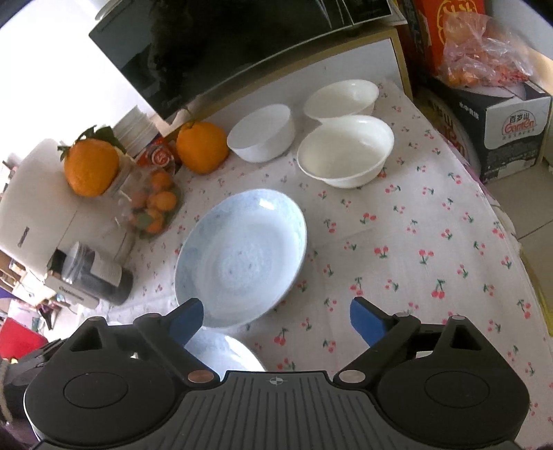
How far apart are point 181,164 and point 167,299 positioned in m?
0.290

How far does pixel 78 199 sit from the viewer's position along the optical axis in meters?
0.351

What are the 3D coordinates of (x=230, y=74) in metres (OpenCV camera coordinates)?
(-0.075, -0.267, 0.354)

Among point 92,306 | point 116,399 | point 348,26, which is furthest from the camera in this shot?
point 92,306

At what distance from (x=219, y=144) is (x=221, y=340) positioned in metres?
0.317

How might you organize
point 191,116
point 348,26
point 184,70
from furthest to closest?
point 191,116
point 184,70
point 348,26

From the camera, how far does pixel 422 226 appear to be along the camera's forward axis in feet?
0.724

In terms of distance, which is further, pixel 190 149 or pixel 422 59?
pixel 422 59

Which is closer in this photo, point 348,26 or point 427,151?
point 427,151

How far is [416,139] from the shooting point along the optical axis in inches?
10.68

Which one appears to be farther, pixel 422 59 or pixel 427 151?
pixel 422 59

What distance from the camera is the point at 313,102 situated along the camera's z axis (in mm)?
356

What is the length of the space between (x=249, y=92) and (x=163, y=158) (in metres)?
0.207

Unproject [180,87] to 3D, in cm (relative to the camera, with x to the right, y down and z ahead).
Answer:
(-16.1, -25.4, 35.6)

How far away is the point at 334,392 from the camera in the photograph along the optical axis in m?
0.052

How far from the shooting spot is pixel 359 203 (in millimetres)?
272

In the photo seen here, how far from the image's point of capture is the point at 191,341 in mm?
249

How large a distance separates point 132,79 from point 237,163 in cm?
24.6

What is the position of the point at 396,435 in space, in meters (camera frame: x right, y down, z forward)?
(0.024, 0.039, 0.036)

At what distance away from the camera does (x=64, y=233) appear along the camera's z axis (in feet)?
1.092

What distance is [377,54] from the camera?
36.3 centimetres

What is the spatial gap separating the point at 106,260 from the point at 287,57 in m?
0.481

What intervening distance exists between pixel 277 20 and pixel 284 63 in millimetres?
106
